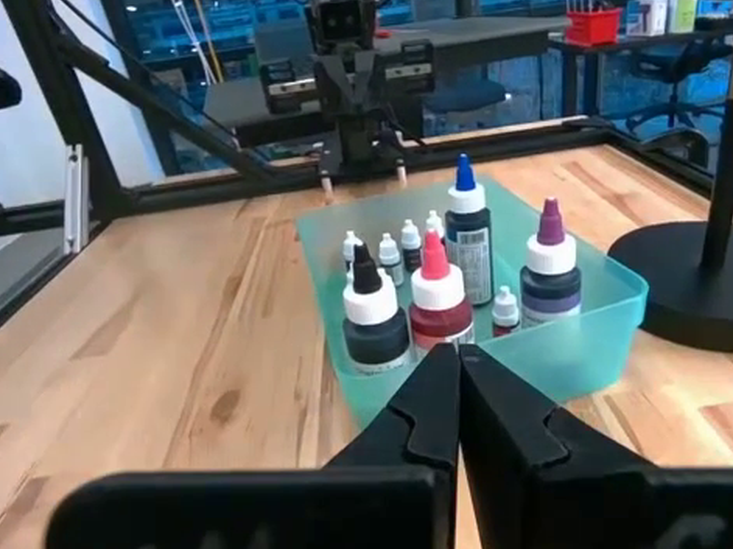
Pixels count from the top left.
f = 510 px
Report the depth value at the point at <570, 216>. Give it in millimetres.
~514 millimetres
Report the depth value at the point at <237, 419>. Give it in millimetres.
~340 millimetres
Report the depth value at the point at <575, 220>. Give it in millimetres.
~509 millimetres
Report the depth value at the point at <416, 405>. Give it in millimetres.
~74 millimetres
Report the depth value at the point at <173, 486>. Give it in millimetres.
~36 millimetres
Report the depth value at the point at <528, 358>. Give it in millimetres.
~263 millimetres
